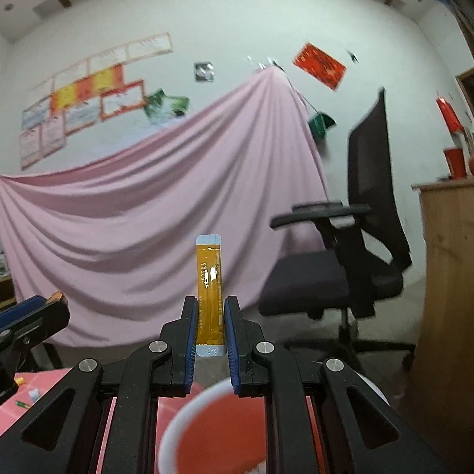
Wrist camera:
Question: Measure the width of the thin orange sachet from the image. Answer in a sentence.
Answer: I'd put it at 1.3 centimetres.

